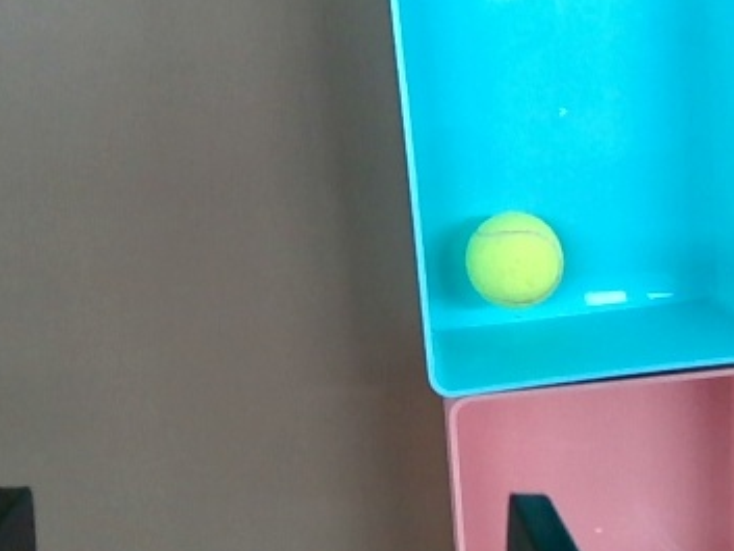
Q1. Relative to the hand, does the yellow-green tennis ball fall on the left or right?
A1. Right

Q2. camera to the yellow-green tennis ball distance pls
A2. 52.6 centimeters

